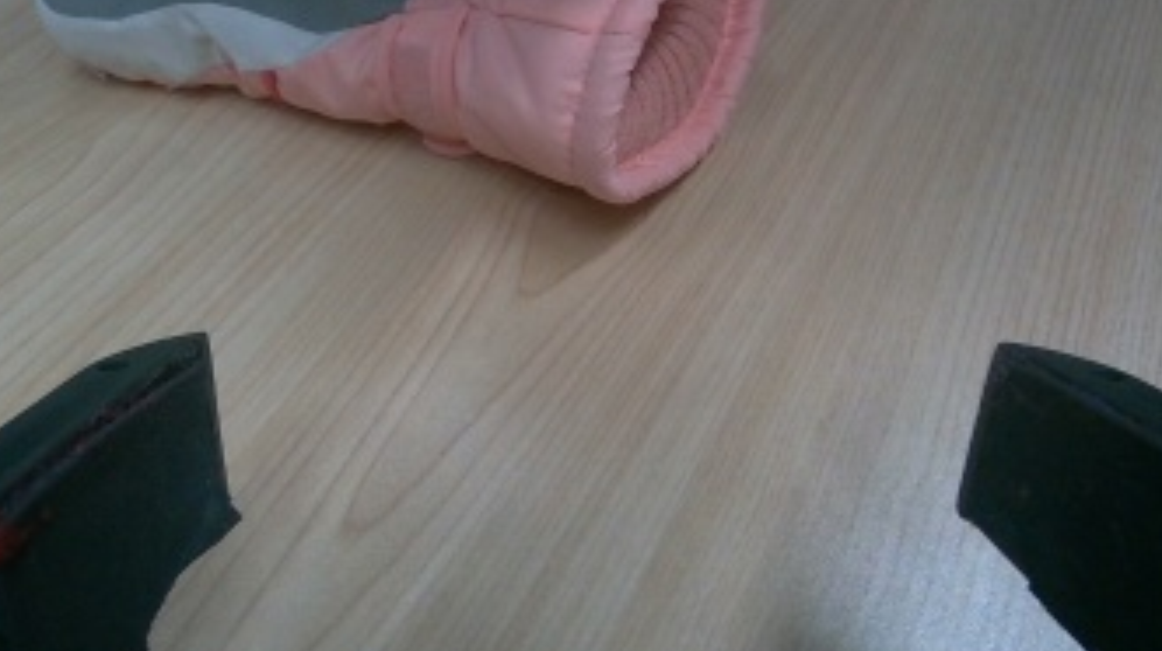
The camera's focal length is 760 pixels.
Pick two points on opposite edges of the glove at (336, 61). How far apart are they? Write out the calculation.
Actual span ≈ 18.3 cm
Opposite edges: (82, 61), (750, 61)
Span in the image = 750 − 82 = 668 px
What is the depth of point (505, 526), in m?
0.130
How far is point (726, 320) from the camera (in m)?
0.152
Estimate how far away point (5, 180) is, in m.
0.198
